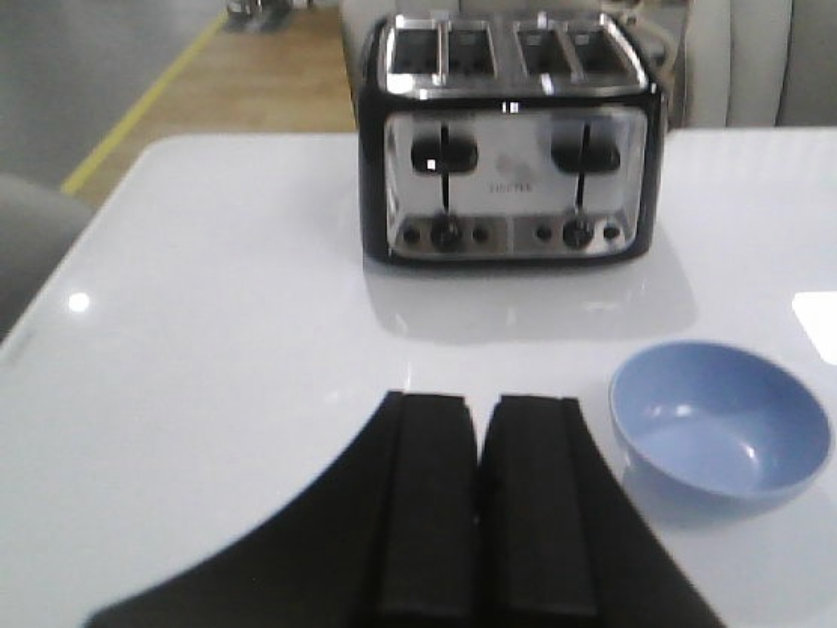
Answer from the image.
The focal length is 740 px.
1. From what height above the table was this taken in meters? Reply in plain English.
The lens's height over the table is 0.393 m.
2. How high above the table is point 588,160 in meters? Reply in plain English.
Measured up from the table, point 588,160 is at 0.119 m.
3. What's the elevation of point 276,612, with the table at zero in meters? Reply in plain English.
Relative to the table, the height of point 276,612 is 0.332 m.
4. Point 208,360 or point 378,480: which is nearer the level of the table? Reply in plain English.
Of point 208,360 and point 378,480, point 208,360 is lower.
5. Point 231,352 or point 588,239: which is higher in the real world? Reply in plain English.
Of point 231,352 and point 588,239, point 588,239 is higher.
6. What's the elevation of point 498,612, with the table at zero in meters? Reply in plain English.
Point 498,612 is 0.324 m above the table.
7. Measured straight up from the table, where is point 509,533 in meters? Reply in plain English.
Relative to the table, the height of point 509,533 is 0.322 m.
